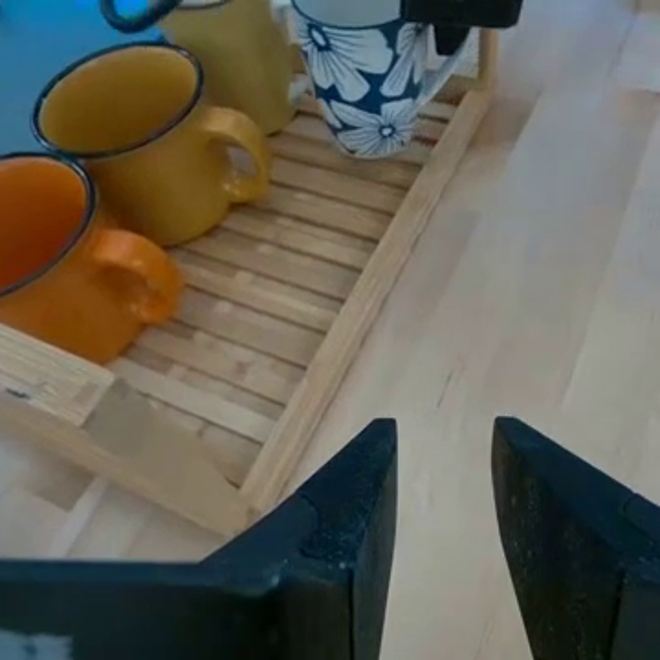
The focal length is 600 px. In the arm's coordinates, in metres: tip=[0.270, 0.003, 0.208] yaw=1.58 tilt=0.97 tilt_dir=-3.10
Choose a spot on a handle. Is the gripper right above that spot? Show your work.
Handle: pixel (127, 250)
Going straight down, the gripper lands at: (431, 633)
Error right in the picture ~ -0.158 m
Error up in the picture ~ 0.176 m
Picture right, in the arm's axes = (cos(yaw), sin(yaw)) = (cos(1.58), sin(1.58)) = (-0.009, 1.000)
Picture up, in the arm's axes = (-sin(yaw), cos(yaw)) = (-1.000, -0.009)
Move = error right * picture right + error up * picture up = -0.158 * (-0.009, 1.000) + 0.176 * (-1.000, -0.009) = (-0.175, -0.160) m
New position = tip + move = (0.270, 0.003) + (-0.175, -0.160) = (0.095, -0.157) m
Distance to move = sqrt((-0.175)**2 + (-0.160)**2) = 0.237 m
Lined up (within 0.02 m)? 0.237 >= 0.02, so no
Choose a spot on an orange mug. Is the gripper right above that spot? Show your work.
Orange mug: pixel (8, 241)
Going straight down, the gripper lands at: (431, 633)
Error right in the picture ~ -0.248 m
Error up in the picture ~ 0.206 m
Picture right, in the arm's axes = (cos(yaw), sin(yaw)) = (cos(1.58), sin(1.58)) = (-0.009, 1.000)
Picture up, in the arm's axes = (-sin(yaw), cos(yaw)) = (-1.000, -0.009)
Move = error right * picture right + error up * picture up = -0.248 * (-0.009, 1.000) + 0.206 * (-1.000, -0.009) = (-0.204, -0.250) m
New position = tip + move = (0.270, 0.003) + (-0.204, -0.250) = (0.066, -0.247) m
Distance to move = sqrt((-0.204)**2 + (-0.250)**2) = 0.323 m
Lined up (within 0.02 m)? 0.323 >= 0.02, so no
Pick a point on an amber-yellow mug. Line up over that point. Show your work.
Amber-yellow mug: pixel (121, 118)
Going straight down, the gripper lands at: (431, 633)
Error right in the picture ~ -0.200 m
Error up in the picture ~ 0.310 m
Picture right, in the arm's axes = (cos(yaw), sin(yaw)) = (cos(1.58), sin(1.58)) = (-0.009, 1.000)
Picture up, in the arm's axes = (-sin(yaw), cos(yaw)) = (-1.000, -0.009)
Move = error right * picture right + error up * picture up = -0.200 * (-0.009, 1.000) + 0.310 * (-1.000, -0.009) = (-0.308, -0.203) m
New position = tip + move = (0.270, 0.003) + (-0.308, -0.203) = (-0.038, -0.200) m
Distance to move = sqrt((-0.308)**2 + (-0.203)**2) = 0.369 m
Lined up before the move (within 0.02 m)? 0.369 >= 0.02, so no
